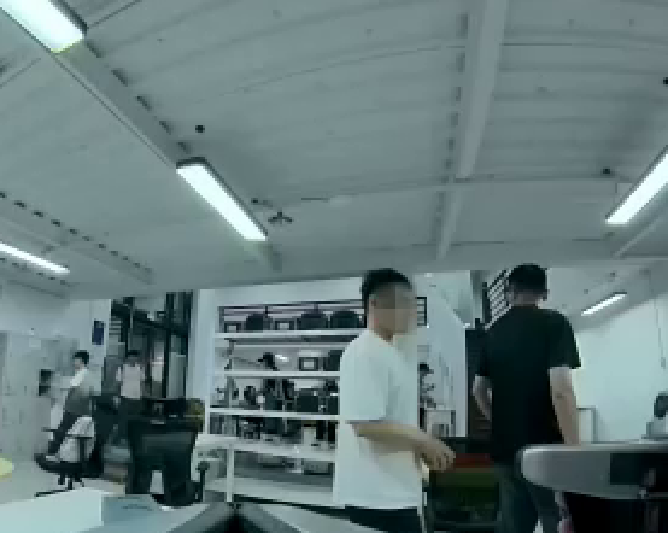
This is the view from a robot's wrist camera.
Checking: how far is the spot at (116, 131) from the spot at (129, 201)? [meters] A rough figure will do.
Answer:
1.0
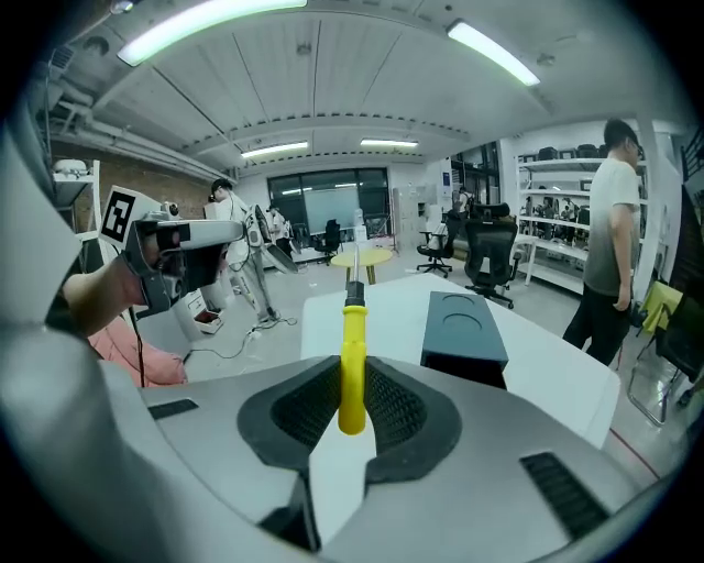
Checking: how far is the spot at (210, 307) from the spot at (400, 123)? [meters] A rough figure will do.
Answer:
4.7
